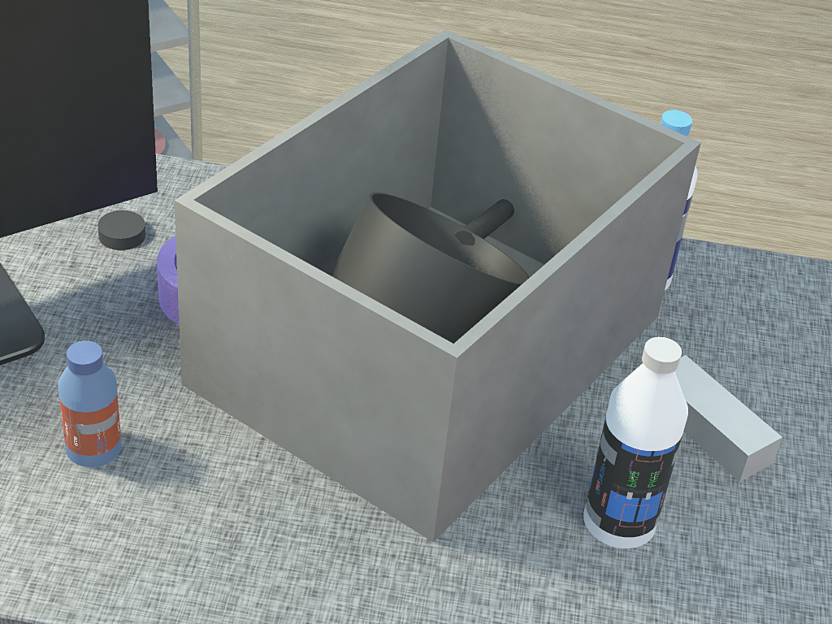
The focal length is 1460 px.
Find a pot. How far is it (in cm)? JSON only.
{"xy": [425, 269], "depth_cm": 127.8}
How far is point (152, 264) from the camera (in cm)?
153.1
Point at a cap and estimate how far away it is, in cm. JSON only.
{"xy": [121, 230], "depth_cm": 154.4}
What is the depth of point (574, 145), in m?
1.47
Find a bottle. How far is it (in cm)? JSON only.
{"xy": [89, 407], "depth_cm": 126.2}
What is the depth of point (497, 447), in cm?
130.2
